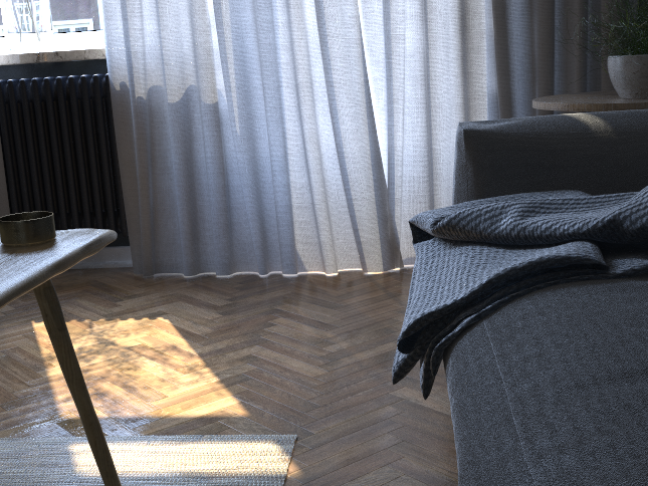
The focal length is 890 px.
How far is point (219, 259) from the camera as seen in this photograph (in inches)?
126

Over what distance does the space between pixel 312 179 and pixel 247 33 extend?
1.81ft

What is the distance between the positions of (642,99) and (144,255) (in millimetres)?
1818

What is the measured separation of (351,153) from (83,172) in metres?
1.00

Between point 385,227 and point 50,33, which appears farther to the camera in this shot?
point 50,33

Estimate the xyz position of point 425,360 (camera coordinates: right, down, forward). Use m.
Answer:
(0.16, 0.19, 1.41)

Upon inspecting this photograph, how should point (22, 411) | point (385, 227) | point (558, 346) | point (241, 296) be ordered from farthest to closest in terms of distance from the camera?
point (385, 227), point (241, 296), point (22, 411), point (558, 346)

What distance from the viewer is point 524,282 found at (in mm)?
1344

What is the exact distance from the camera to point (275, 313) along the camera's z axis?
2719 mm

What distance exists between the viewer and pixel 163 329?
8.59 ft

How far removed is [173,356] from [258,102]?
1.12 m

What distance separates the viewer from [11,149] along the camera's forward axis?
3317mm

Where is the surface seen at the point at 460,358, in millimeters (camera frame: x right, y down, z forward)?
(195, 166, 1275)

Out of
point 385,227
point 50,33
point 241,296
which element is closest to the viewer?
point 241,296

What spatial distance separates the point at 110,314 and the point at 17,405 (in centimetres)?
75

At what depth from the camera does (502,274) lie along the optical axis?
4.44 ft

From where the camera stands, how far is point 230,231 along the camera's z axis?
3214 mm

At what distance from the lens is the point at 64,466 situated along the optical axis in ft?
5.69

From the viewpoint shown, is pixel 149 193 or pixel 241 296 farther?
pixel 149 193

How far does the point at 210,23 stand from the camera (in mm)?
3093

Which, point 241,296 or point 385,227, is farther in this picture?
point 385,227

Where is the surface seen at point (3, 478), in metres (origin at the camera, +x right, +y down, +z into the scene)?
(-0.62, 0.45, 1.70)

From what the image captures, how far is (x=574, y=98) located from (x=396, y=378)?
122 centimetres
